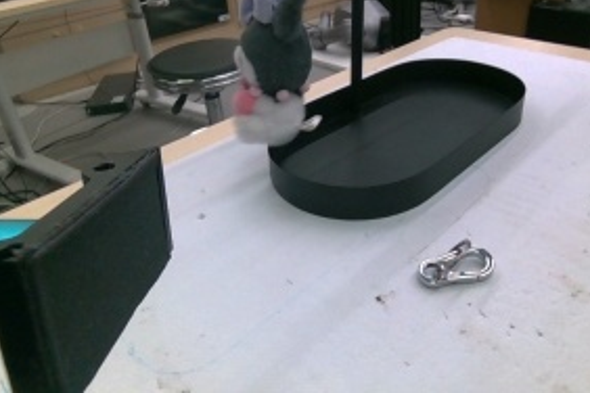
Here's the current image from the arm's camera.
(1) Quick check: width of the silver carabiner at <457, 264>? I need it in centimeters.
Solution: Around 2.3 centimeters.
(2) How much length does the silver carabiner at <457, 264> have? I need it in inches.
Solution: Around 1.8 inches.
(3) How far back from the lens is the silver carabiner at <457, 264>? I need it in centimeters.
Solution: Around 28.9 centimeters.
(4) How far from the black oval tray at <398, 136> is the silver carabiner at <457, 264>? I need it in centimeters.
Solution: Around 17.3 centimeters.
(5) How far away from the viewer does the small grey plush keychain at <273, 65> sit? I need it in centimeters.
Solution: Around 34.3 centimeters.
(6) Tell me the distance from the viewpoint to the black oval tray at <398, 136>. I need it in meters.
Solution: Around 0.440 meters.
